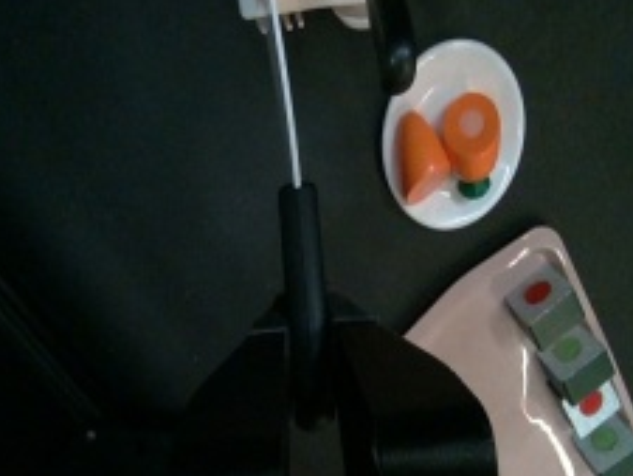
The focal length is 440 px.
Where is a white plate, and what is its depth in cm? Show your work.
Location: (443, 85)
Edge pixels: (384, 135), (524, 135)
Apparent span = 524 - 384 = 140 px
Real span ≈ 9.7 cm
Depth = focal length × real span / apparent span = 440 × 9.7 / 140 = 30.5 cm
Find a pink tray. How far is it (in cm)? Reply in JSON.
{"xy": [510, 373], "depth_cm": 35.3}
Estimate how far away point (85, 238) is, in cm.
32.9
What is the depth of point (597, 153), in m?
0.31
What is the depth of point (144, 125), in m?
0.31
